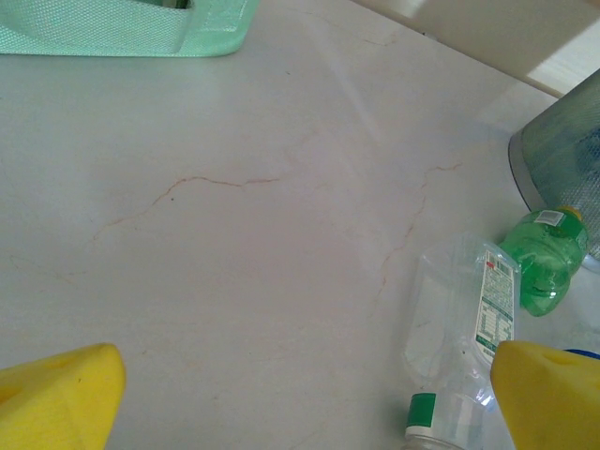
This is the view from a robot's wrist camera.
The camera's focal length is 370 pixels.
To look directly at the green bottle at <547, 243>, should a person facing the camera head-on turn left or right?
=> left
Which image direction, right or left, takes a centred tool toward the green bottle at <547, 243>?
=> right
